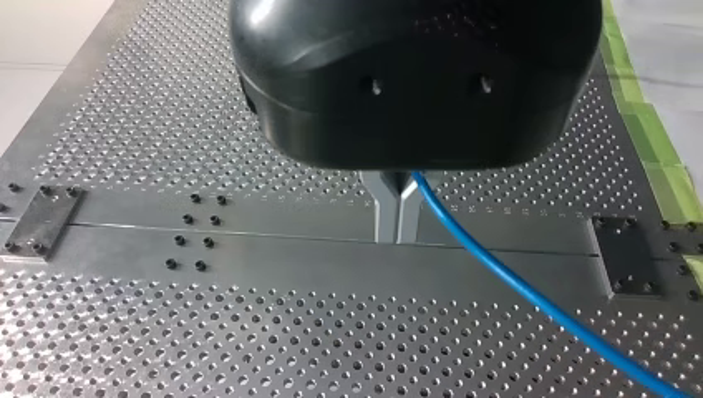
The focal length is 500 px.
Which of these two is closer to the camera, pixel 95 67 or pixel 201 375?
pixel 201 375

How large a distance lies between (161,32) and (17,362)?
0.542 metres

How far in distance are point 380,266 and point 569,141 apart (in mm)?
314

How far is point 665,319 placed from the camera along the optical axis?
1.606 feet

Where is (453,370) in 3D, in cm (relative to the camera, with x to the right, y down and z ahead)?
(8.6, 14.0, 45.3)

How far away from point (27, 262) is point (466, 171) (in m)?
0.492

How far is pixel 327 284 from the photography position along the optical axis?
0.509m

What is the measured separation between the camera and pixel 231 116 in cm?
67.0

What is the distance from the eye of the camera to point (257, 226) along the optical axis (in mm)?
554

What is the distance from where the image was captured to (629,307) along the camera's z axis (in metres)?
0.496

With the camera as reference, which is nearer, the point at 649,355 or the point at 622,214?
the point at 649,355

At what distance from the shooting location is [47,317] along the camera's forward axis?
1.581ft

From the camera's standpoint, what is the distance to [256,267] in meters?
0.520

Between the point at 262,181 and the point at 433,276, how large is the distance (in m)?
0.231

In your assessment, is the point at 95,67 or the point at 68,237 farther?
the point at 95,67

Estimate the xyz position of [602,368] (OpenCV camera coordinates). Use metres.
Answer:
(0.222, 0.139, 0.457)

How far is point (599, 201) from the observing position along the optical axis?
584 mm
